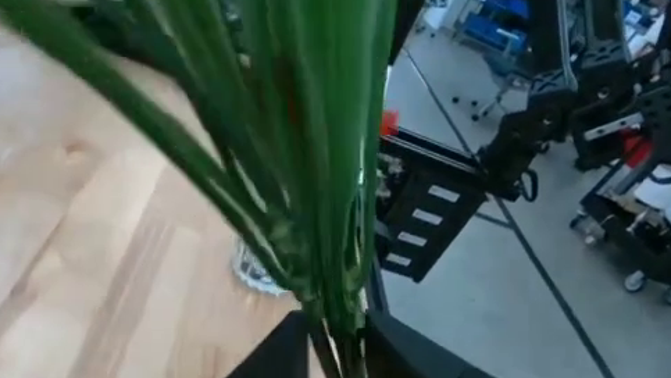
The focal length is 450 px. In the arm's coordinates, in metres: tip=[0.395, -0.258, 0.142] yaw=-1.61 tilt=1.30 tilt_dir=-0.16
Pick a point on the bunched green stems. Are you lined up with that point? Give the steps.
Bunched green stems: at (332, 321)
Where the gripper would land if lowered straight down: below the picture
Error right in the picture ≈ -0.005 m
Error up in the picture ≈ -0.008 m (measured in the arm's xy plane; from this camera angle, the point appears above the landing spot)
Picture right, in the arm's axes = (cos(yaw), sin(yaw)) = (cos(-1.61), sin(-1.61)) = (-0.039, -0.999)
Picture up, in the arm's axes = (-sin(yaw), cos(yaw)) = (0.999, -0.039)
Move = error right * picture right + error up * picture up = -0.005 * (-0.039, -0.999) + (-0.008) * (0.999, -0.039) = (-0.008, 0.005) m
Target = tip + move = (0.395, -0.258) + (-0.008, 0.005) = (0.387, -0.253) m
Length of the move = sqrt((-0.008)^2 + 0.005^2) = 0.009 m
Lined up (within 0.02 m)? 0.009 < 0.02, so yes
